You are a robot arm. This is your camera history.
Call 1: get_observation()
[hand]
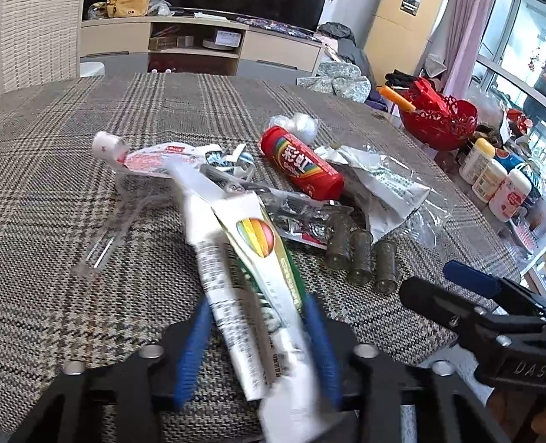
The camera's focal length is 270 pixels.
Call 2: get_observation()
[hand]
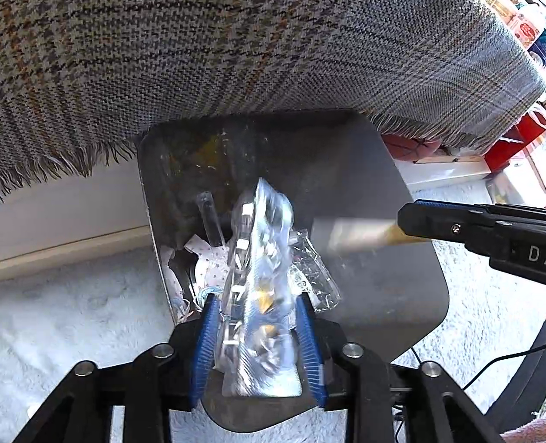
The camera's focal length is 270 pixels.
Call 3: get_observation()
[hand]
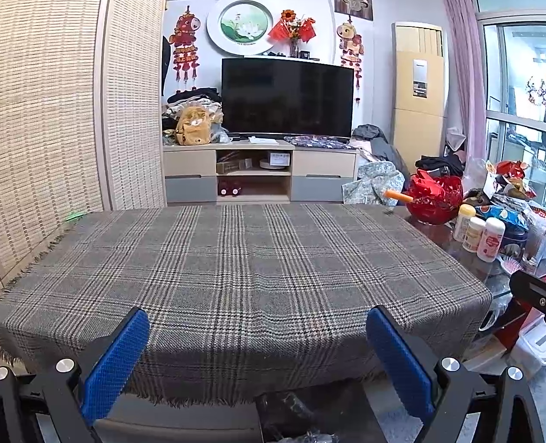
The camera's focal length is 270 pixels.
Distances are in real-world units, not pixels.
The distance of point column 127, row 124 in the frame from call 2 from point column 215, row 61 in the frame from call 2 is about 6.2 cm.
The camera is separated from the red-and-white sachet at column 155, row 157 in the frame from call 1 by 17.7 cm.
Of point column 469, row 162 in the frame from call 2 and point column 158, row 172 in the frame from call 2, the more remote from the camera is point column 469, row 162 in the frame from call 2.
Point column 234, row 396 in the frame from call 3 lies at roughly 35.0 cm from the camera.
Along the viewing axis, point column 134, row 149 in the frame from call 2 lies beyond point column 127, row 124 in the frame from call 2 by 2.3 cm.
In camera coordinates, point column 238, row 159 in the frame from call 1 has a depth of 19.9 cm.
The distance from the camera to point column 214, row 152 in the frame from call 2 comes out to 16.0 cm.
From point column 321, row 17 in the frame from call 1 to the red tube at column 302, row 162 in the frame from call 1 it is 205.5 cm.
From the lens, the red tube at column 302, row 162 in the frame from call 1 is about 22.2 cm away.
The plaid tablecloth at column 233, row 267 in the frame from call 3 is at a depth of 47.5 cm.
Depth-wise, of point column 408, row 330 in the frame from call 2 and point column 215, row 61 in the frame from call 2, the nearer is point column 215, row 61 in the frame from call 2.
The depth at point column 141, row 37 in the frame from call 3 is 82.9 cm.
